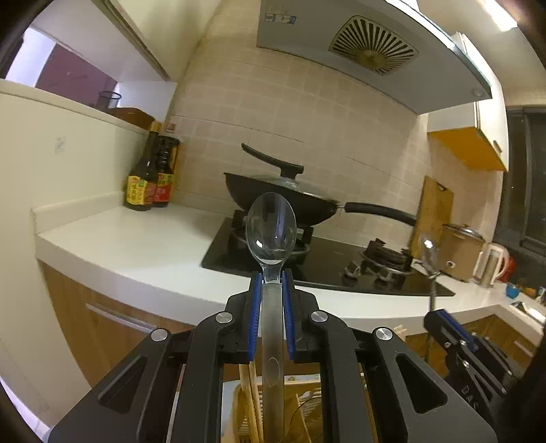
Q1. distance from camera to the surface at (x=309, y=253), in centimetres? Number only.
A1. 55.3

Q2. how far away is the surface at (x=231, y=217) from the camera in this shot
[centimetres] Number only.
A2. 81.2

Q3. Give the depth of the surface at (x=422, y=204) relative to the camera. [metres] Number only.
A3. 0.905

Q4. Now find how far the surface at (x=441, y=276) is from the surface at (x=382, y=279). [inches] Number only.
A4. 21.1

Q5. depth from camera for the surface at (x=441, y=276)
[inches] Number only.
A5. 26.7

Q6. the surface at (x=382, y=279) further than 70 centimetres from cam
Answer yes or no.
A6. no

